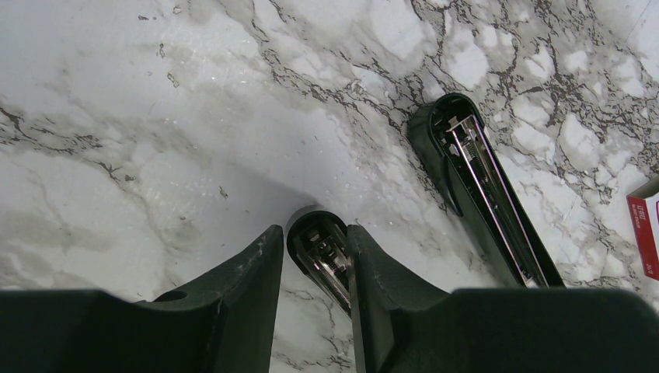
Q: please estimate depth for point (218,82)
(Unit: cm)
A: 15.0
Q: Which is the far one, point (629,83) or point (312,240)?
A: point (629,83)
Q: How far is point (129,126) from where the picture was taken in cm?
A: 14.5
